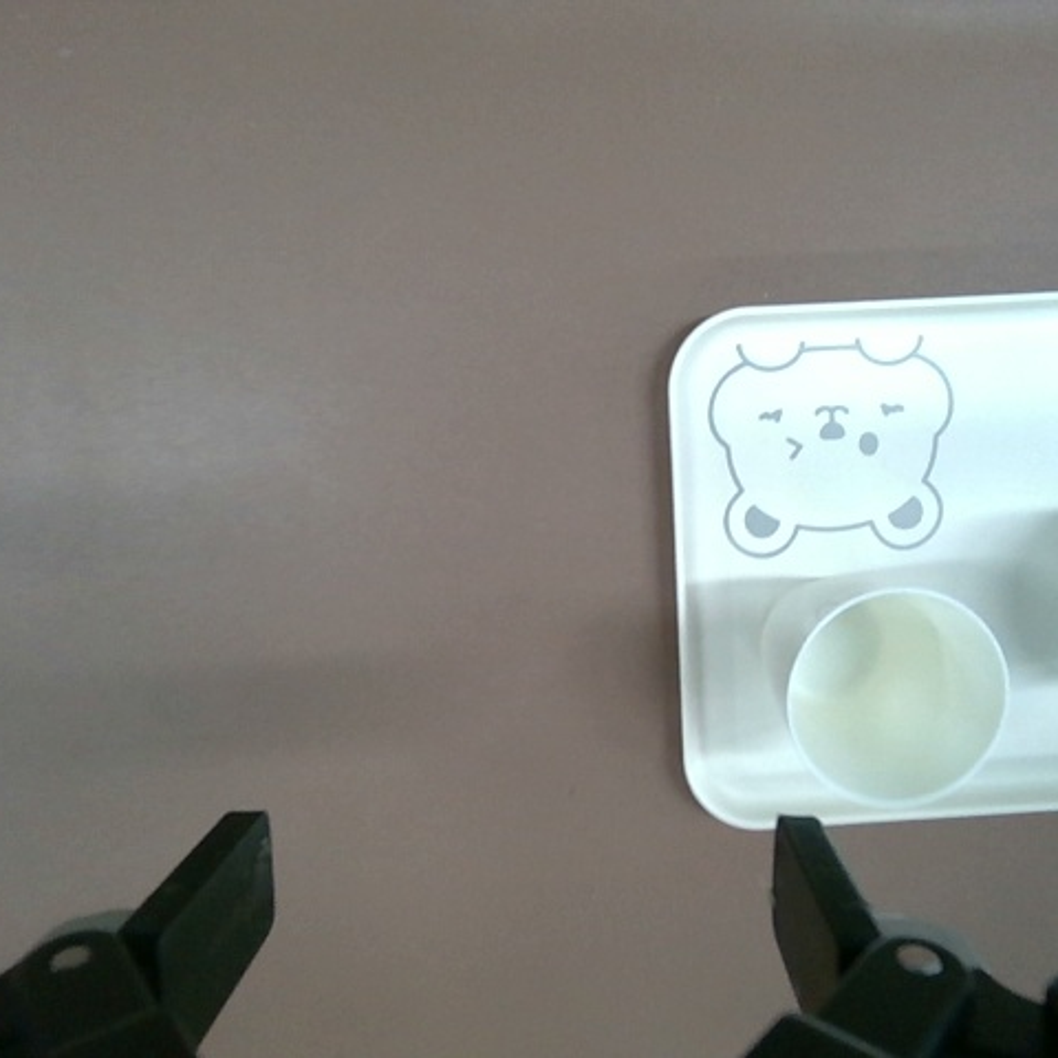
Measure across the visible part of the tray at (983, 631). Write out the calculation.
Real span ≈ 22.4 cm
Edge pixels: (966, 298), (993, 813)
Span in pixels = √((993 - 966)² + (813 - 298)²) = 516 px
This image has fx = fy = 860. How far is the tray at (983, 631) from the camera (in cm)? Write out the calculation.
Distance = focal length × real span / span in pixels = 860 × 22.4 / 516 = 37.3 cm
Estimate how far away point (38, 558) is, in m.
0.366
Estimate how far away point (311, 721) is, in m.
0.375
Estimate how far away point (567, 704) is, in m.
0.375
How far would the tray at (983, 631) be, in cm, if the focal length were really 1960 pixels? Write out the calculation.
Distance = focal length × real span / span in pixels = 1960 × 22.4 / 516 = 85.1 cm
